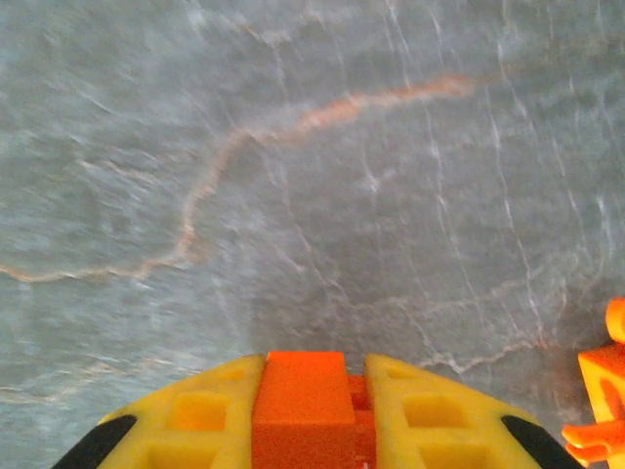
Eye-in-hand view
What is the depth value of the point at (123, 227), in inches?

5.0 inches.

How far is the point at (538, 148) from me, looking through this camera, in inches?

4.5 inches.

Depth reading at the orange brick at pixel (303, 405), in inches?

3.0 inches.

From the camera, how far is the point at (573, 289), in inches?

4.4 inches.

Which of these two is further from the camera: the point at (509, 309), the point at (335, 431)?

The point at (509, 309).

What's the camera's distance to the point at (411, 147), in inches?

4.6 inches.

